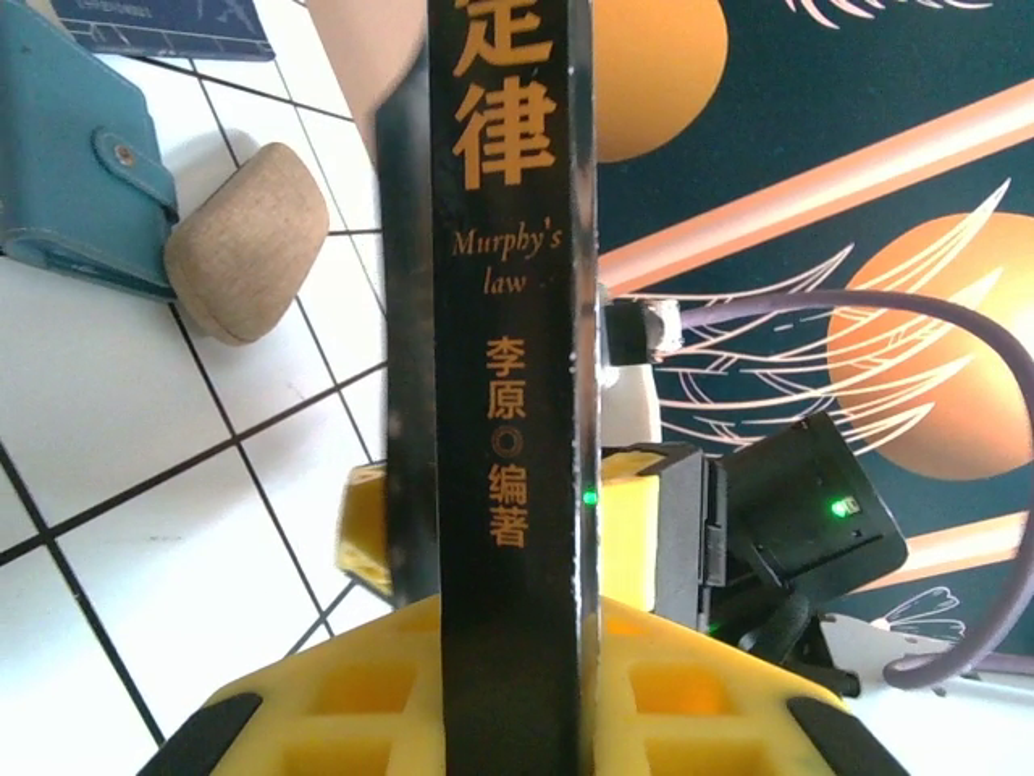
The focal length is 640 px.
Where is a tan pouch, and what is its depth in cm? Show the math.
Location: (243, 243)
Edges: (209, 200), (296, 293)
Apparent size = √((296 − 209)² + (293 − 200)²) = 127 px
Physical size ≈ 6.0 cm
Distance = focal length × physical size / apparent size = 640 × 6.0 / 127 = 30.2 cm
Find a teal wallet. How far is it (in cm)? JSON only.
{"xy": [73, 154], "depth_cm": 25.2}
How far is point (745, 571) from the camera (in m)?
0.269
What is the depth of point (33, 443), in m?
0.219
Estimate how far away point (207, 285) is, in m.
0.276
